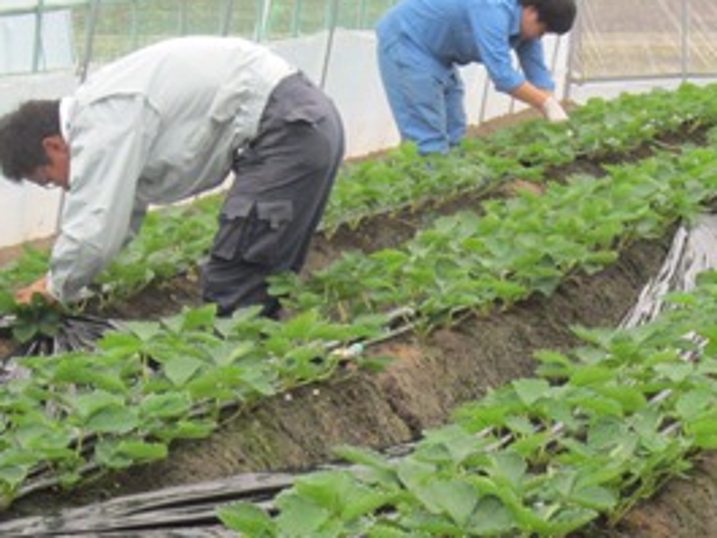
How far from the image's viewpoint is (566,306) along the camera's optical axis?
820 centimetres

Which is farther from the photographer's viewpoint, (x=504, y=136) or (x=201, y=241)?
(x=504, y=136)

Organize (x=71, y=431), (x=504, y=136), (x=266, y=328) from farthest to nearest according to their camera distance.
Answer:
(x=504, y=136)
(x=266, y=328)
(x=71, y=431)

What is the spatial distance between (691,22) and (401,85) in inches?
314

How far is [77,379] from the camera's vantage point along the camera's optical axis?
5.71 meters

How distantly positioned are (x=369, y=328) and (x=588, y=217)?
2190mm

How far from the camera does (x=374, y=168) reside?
32.8 ft

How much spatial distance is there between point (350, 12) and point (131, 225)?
9.52 m

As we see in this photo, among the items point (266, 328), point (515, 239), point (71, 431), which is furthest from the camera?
point (515, 239)

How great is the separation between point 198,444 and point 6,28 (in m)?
6.89

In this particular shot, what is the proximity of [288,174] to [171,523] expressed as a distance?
7.62ft

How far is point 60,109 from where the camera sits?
6491mm

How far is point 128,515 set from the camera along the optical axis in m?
4.92

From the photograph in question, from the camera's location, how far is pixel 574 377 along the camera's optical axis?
5.49 meters

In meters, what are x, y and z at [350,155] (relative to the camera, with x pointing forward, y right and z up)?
(16.53, -0.06, 0.82)

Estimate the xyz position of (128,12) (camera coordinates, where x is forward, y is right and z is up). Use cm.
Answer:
(1340, -134, 149)

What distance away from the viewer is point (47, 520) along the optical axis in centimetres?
481

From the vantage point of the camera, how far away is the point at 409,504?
4490mm

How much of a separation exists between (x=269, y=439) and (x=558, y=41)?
13.1 m

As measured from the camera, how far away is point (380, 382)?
22.1 feet

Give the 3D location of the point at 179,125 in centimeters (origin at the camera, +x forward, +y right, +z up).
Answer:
(683, -53, 43)

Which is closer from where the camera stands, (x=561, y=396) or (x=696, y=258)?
(x=561, y=396)

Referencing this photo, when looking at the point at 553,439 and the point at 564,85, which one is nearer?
the point at 553,439
